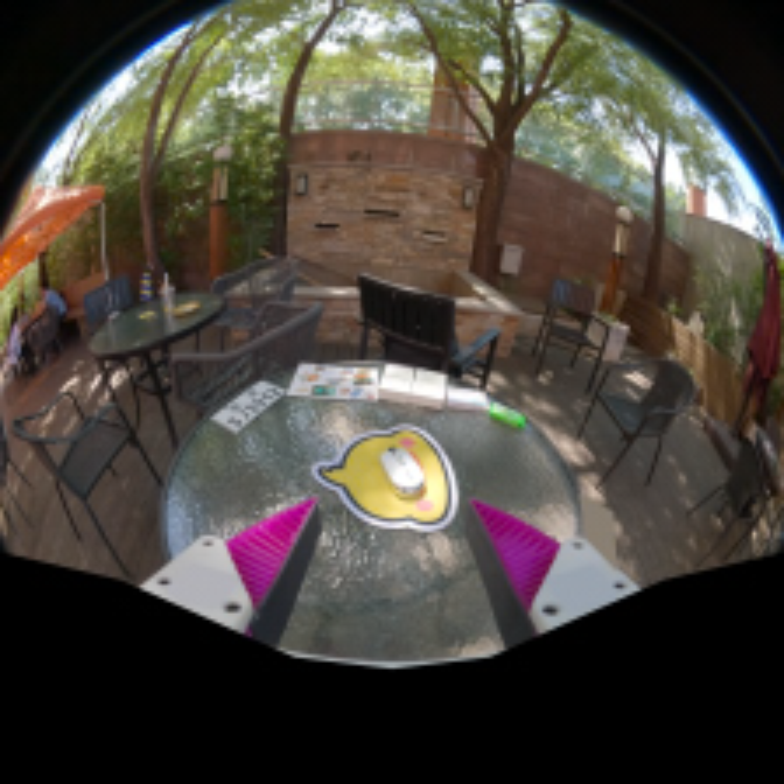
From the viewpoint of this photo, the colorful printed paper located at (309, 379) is 29.1 inches away.
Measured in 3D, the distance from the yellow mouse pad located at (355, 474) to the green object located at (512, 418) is 15.1 inches.
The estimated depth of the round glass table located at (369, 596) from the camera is 12.9 inches.
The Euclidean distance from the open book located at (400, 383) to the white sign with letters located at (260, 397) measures 13.0 inches.
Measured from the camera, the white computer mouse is 19.6 inches away.
